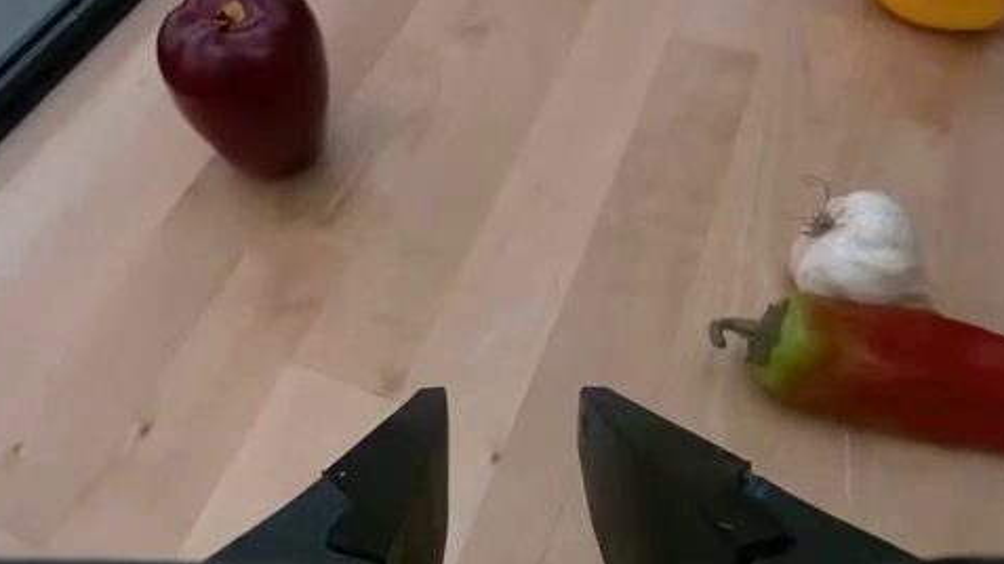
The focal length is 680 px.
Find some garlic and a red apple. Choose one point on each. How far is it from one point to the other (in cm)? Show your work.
Garlic: at (857, 249), depth: about 24.8 cm
Red apple: at (241, 38), depth: about 26.7 cm
Offset across the image: about 24.6 cm
Depth offset = 26.7 - 24.8 = 1.9 cm
Straight-line distance = sqrt(offset across the image^2 + depth offset^2) = sqrt(24.6^2 + 1.9^2) = 24.7 cm
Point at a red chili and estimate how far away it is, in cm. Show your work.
Position in the image: (887, 367)
Edges: (903, 432), (929, 311)
Span in pixels = sqrt((929 - 903)^2 + (432 - 311)^2) = 124 px
Actual span: about 4.4 cm
Distance from the camera = focal length * actual span / span in pixels = 680 * 4.4 / 124 = 24.1 cm
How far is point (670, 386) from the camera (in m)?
0.267
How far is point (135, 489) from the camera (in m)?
0.257
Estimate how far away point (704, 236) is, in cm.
30.2
